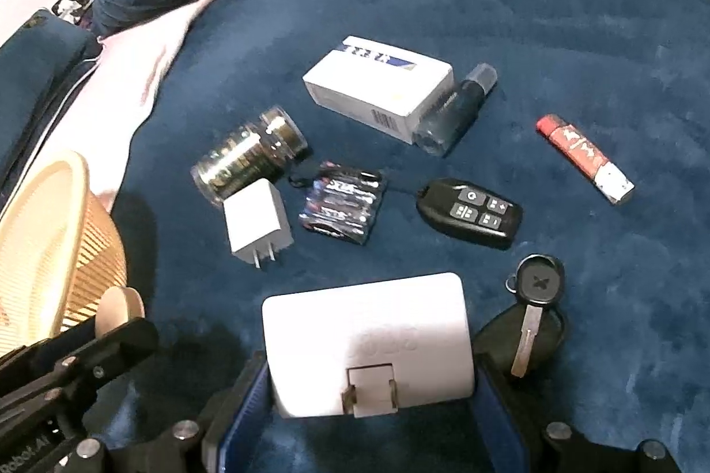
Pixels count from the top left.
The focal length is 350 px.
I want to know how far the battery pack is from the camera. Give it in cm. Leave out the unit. 23.0
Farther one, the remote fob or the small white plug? small white plug
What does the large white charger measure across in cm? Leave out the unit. 4.1
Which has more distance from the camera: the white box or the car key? white box
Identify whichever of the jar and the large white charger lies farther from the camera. jar
